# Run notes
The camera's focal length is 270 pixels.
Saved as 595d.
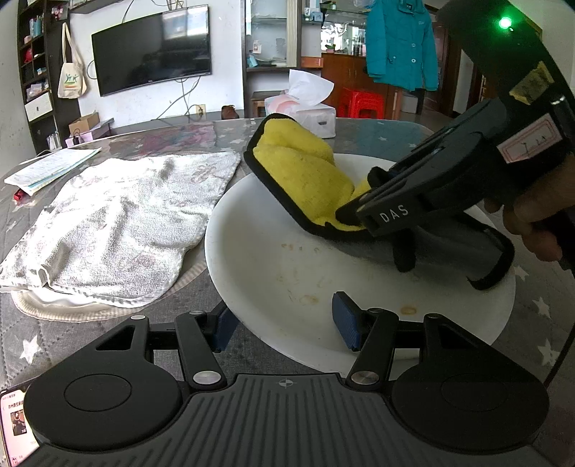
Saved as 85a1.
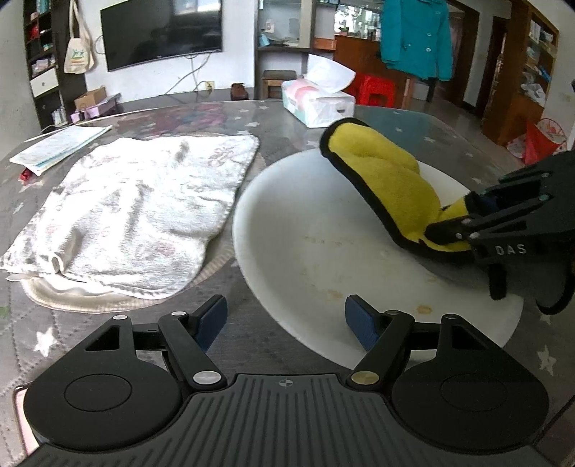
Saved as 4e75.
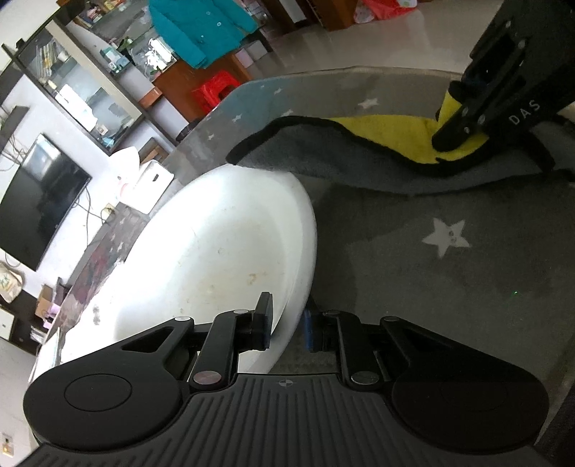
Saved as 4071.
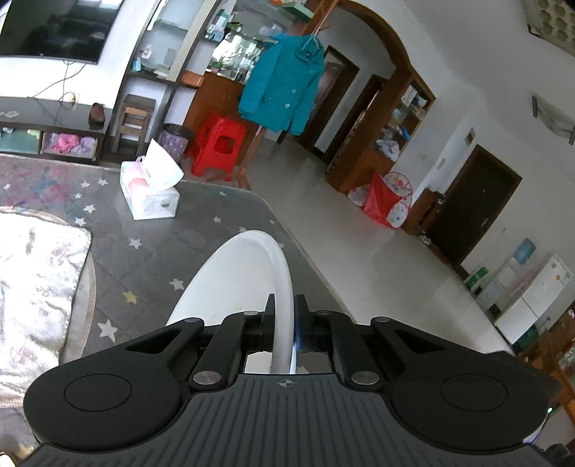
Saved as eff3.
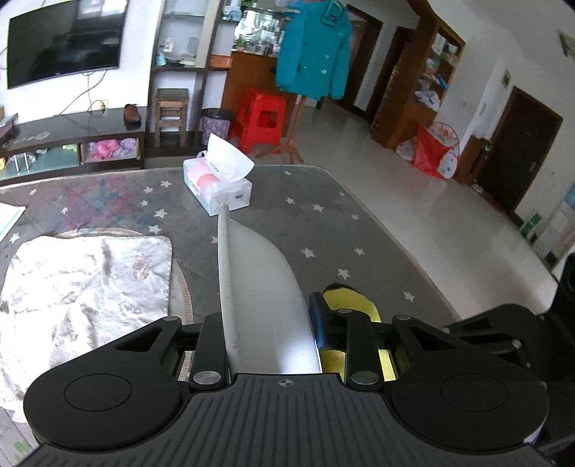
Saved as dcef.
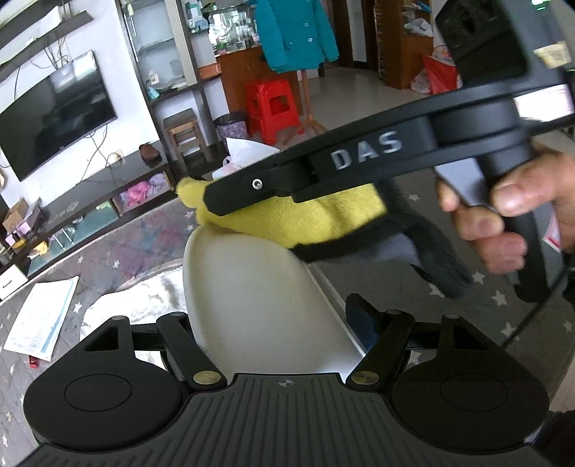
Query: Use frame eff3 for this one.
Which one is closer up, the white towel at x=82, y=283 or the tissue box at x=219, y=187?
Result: The white towel.
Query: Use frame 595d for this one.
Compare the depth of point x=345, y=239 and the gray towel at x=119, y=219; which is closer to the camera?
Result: Point x=345, y=239.
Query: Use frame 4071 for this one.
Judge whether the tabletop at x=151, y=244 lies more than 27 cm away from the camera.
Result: Yes.
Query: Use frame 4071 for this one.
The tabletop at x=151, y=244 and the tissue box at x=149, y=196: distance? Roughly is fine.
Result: 8 cm.
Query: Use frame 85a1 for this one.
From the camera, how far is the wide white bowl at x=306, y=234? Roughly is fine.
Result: 22 cm.
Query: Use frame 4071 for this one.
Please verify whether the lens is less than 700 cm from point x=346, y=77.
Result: Yes.
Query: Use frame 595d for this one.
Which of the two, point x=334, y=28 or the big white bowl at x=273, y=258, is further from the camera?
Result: Point x=334, y=28.
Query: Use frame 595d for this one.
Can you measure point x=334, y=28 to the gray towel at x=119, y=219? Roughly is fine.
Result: 253 cm.
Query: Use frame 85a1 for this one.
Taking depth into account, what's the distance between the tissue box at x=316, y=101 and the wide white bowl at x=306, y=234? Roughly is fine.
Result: 26 cm.
